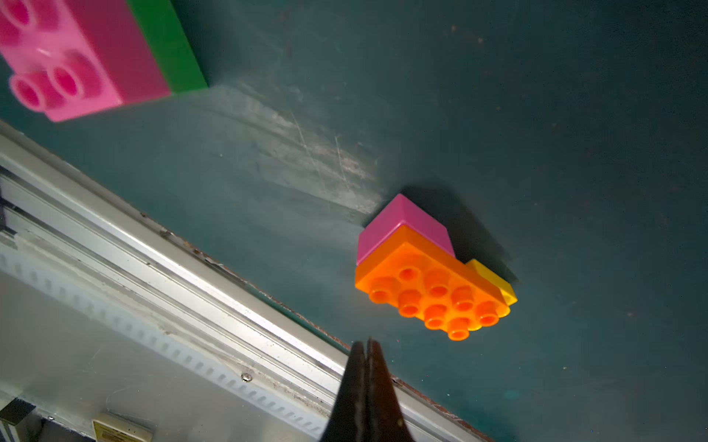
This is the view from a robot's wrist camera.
The z-distance from the camera to the point at x=631, y=281 is 12 cm.
Along the camera's viewing axis, the magenta brick near x=422, y=227 is 10 cm out.
The orange rectangle near x=432, y=291 appears at a camera distance of 10 cm.
Of the point at x=199, y=133 and the point at x=226, y=392, the shallower in depth is the point at x=199, y=133.
From the viewpoint of this photo, the point at x=448, y=232 is 12 cm away.
Going straight from the magenta brick near x=422, y=227 to the point at x=431, y=214 covers 2 cm.
From where the picture was taken, the point at x=632, y=169 is about 10 cm away.
The point at x=632, y=169 lies at a distance from the orange rectangle near x=432, y=291 of about 9 cm.
